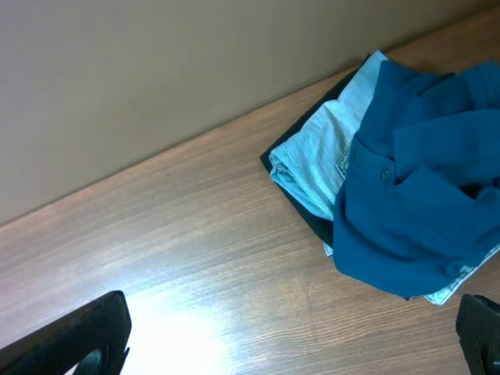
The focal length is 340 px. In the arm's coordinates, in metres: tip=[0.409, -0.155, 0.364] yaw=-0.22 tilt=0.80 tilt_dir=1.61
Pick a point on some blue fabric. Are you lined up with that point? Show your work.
Blue fabric: pixel (462, 163)
Going straight down, the gripper lands at: (375, 306)
Offset right in the picture: about 0.097 m
Offset up in the picture: about 0.128 m
Picture right, in the arm's axes = (cos(yaw), sin(yaw)) = (cos(-0.22), sin(-0.22)) = (0.976, -0.218)
Picture up, in the arm's axes = (-sin(yaw), cos(yaw)) = (0.218, 0.976)
Move = offset right * picture right + offset up * picture up = 0.097 * (0.976, -0.218) + 0.128 * (0.218, 0.976) = (0.123, 0.104) m
Goal = tip + move = (0.409, -0.155) + (0.123, 0.104) = (0.532, -0.051) m
Length of the move = sqrt(0.123^2 + 0.104^2) = 0.161 m
Lined up (within 0.02 m)? 0.161 >= 0.02, so no
